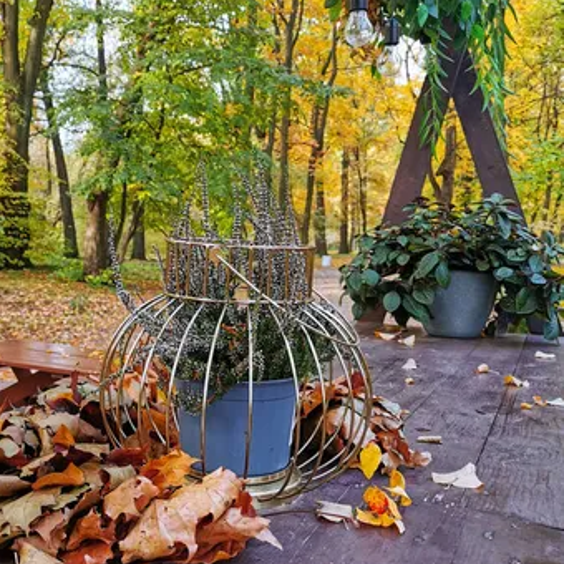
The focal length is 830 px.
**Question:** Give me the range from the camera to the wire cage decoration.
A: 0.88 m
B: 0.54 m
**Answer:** A

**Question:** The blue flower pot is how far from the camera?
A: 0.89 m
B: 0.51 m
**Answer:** A

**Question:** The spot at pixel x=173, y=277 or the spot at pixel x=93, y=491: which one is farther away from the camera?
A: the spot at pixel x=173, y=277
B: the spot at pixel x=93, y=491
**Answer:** A

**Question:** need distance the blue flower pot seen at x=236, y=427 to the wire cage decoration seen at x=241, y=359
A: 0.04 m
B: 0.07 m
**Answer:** B

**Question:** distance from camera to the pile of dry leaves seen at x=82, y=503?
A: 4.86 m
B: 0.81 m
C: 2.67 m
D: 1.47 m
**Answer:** B

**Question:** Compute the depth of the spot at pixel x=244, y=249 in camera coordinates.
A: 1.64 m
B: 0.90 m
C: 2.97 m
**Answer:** B

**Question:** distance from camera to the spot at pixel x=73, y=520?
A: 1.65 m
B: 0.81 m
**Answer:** B

